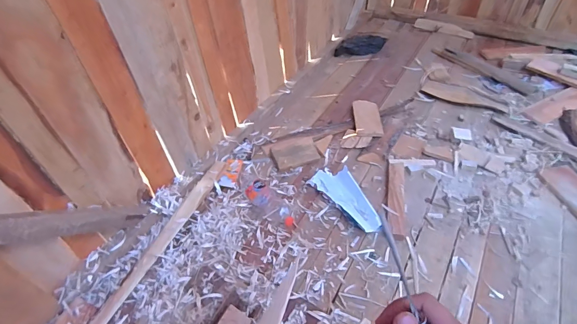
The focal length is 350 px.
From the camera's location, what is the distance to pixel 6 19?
575mm

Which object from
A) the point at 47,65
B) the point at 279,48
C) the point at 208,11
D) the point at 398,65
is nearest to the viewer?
the point at 47,65

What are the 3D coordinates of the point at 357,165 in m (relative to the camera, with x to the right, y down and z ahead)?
(0.228, 0.013, 1.145)

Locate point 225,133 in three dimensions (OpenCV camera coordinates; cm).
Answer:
(-22.0, -10.1, 120.5)

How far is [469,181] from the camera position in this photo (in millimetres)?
1093

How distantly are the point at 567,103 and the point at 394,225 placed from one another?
0.95 meters

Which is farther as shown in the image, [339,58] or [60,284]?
[339,58]

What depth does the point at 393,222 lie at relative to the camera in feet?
3.15

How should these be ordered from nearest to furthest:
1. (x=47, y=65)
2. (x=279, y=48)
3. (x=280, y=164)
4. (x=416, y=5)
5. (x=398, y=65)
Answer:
(x=47, y=65)
(x=280, y=164)
(x=279, y=48)
(x=398, y=65)
(x=416, y=5)

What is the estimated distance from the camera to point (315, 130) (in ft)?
4.16

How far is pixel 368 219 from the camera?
3.193ft

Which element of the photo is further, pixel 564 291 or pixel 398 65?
pixel 398 65

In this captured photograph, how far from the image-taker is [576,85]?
4.616 feet

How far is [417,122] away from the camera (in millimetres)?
1304

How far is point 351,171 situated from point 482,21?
4.308ft

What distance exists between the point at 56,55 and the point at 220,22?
47.5cm

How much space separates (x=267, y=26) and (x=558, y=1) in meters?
1.42

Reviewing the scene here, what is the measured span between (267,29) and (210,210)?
2.253ft

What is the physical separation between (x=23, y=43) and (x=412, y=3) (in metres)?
1.92

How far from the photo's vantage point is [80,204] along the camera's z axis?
0.81m

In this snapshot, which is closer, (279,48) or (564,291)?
(564,291)

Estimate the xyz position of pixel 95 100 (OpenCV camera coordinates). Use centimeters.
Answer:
(-42.0, -13.4, 75.2)

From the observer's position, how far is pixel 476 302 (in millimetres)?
824
